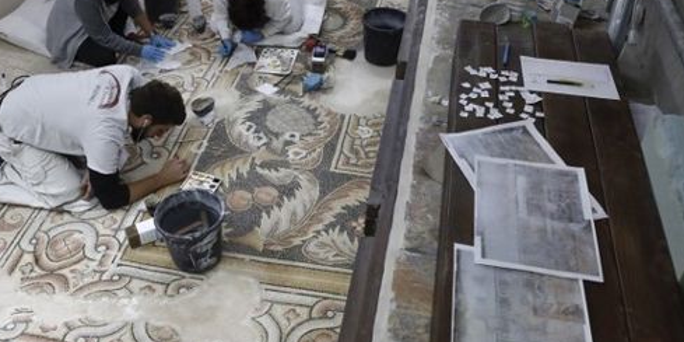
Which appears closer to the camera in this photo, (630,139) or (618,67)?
(630,139)

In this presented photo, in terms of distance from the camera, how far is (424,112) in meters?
1.83

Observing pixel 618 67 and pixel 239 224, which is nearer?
pixel 618 67

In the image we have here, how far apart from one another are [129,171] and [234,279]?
751mm

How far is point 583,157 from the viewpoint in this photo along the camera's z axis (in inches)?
62.1

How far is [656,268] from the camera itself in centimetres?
133

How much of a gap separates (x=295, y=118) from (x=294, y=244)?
29.5 inches

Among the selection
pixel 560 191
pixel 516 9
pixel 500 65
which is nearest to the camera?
pixel 560 191

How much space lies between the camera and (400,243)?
1.50 m

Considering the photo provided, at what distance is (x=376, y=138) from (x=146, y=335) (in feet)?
4.25

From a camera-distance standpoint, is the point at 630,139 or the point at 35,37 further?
the point at 35,37

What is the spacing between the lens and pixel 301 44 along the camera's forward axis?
131 inches

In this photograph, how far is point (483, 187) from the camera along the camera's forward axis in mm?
1492

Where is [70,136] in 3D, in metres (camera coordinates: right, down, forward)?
(-1.00, -0.13, 2.36)

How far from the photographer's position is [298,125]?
114 inches

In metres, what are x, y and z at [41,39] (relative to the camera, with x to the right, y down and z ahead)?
(-1.55, -0.68, 3.26)

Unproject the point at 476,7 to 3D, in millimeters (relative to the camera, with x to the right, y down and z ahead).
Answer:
(466, -570, 2336)

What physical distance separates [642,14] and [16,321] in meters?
2.18

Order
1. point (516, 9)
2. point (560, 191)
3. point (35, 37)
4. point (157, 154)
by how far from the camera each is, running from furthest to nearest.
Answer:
point (35, 37) > point (157, 154) > point (516, 9) > point (560, 191)

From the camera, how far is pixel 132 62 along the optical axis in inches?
128

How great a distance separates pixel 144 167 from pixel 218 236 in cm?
66

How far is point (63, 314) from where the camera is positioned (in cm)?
209

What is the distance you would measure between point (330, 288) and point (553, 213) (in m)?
0.99
